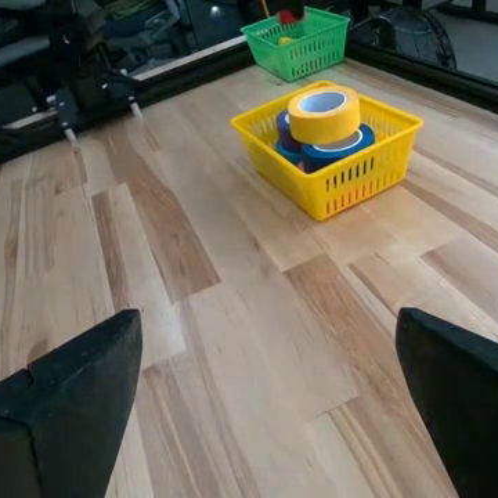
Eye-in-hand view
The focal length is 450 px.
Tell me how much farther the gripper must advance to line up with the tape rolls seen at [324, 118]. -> 279mm
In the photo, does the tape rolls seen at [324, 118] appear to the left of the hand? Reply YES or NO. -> NO
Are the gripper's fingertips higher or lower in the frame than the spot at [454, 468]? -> higher
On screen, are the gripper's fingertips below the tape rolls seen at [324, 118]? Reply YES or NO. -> YES
